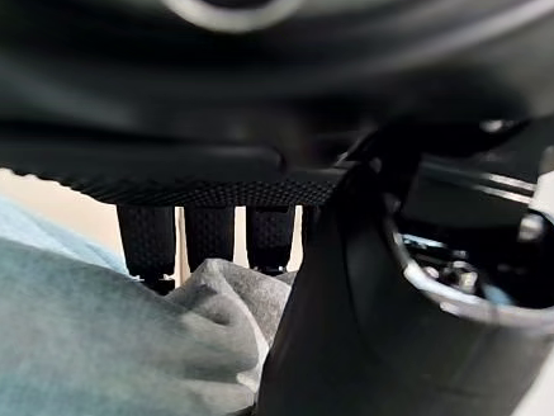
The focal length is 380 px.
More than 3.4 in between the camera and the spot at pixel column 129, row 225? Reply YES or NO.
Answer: YES.
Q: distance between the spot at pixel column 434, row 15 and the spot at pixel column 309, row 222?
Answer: 65 mm.
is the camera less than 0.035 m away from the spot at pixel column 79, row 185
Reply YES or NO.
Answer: NO.
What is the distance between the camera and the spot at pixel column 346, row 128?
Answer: 56 mm.
